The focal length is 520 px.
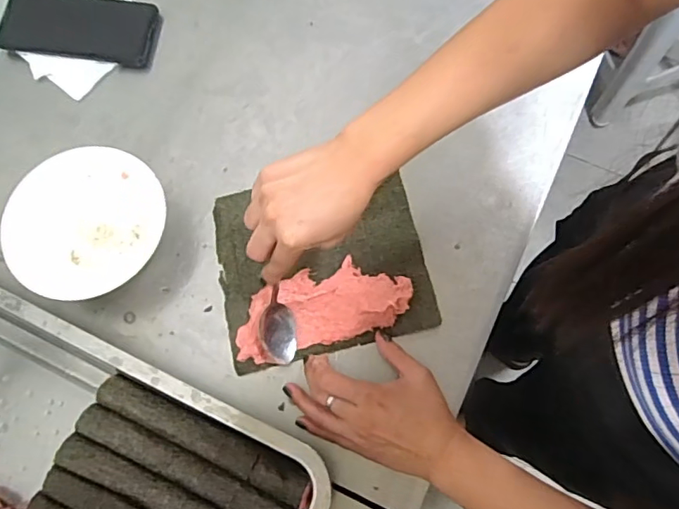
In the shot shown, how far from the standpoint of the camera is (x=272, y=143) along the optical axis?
54.7cm

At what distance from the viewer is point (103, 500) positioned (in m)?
0.43

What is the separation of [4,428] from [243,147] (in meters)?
0.35

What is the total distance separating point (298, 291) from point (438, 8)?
362mm

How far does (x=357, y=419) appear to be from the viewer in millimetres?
420

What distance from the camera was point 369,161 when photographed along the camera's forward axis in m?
0.38

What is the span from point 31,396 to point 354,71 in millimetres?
454

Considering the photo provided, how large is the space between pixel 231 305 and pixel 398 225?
0.592 feet

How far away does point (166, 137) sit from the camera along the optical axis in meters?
0.56

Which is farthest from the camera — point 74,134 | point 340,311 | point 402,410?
point 74,134

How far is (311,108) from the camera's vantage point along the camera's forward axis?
56.1cm

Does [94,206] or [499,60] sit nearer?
[499,60]

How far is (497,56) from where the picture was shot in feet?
1.11

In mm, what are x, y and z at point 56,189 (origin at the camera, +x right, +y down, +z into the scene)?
(-275, -62, 522)

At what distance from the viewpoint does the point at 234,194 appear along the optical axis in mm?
534

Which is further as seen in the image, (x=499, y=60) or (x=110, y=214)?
(x=110, y=214)

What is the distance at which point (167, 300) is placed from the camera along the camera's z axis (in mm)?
508

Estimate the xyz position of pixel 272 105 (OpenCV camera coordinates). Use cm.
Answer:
(-7.0, -15.8, 56.3)

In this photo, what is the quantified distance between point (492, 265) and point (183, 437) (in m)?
0.32

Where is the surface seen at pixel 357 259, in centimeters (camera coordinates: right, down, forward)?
(1.9, 0.6, 50.0)

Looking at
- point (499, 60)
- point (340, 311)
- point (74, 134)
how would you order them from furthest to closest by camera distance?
1. point (74, 134)
2. point (340, 311)
3. point (499, 60)

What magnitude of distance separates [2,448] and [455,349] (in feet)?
1.39

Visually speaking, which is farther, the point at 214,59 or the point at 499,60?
the point at 214,59
